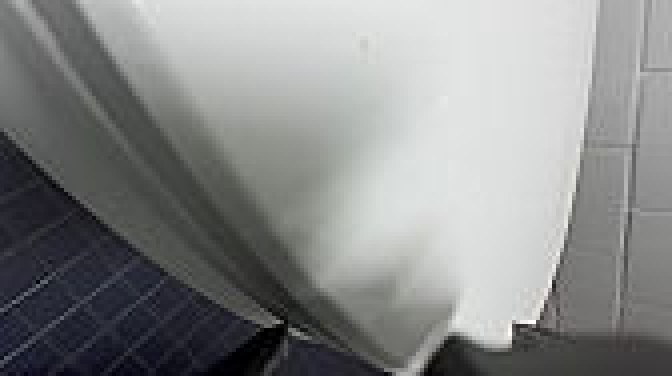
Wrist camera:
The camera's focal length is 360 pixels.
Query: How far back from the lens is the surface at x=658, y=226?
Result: Roughly 40.7 cm.
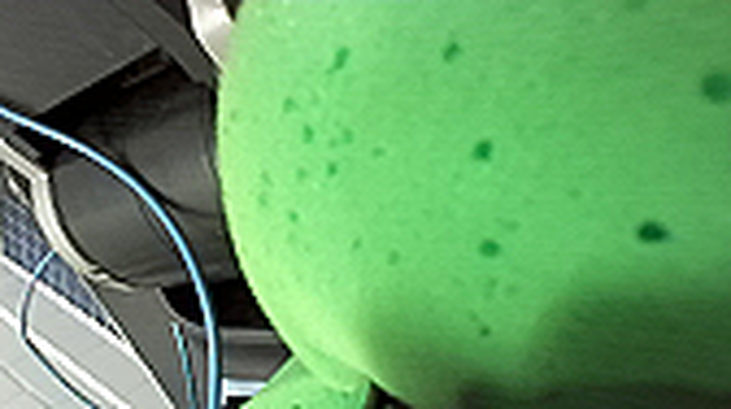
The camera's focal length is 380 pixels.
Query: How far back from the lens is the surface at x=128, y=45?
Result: Roughly 13.2 cm.
